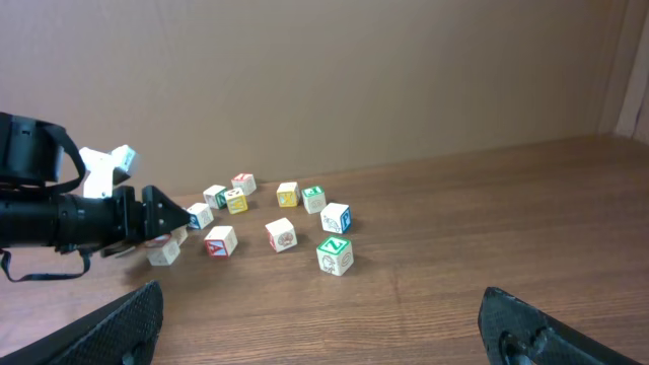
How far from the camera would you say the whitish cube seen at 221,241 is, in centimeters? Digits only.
43.1
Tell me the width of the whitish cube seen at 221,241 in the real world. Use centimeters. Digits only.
4.2
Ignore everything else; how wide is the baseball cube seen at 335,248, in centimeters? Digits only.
3.9
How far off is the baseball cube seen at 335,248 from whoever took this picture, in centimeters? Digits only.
37.1
